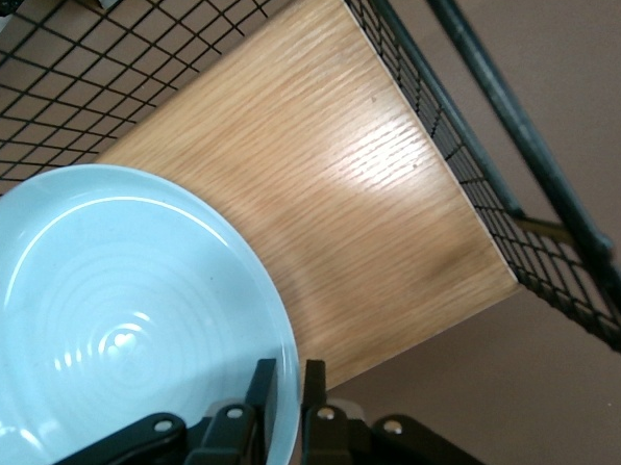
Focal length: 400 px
Guess how far the surface at (110, 280) is from the lens. Reply in plain English.
Answer:
The camera is 19.4 centimeters from the surface at (110, 280).
Guess how far the surface at (473, 126) is from the lens. Reply in plain English.
Answer:
The camera is 30.8 centimeters from the surface at (473, 126).
Guess how far the surface at (171, 327) is from the lens. Reply in plain English.
Answer:
The camera is 19.0 centimeters from the surface at (171, 327).
Guess how far the surface at (526, 407) is from the lens. Reply in plain English.
Answer:
The camera is 31.5 centimeters from the surface at (526, 407).
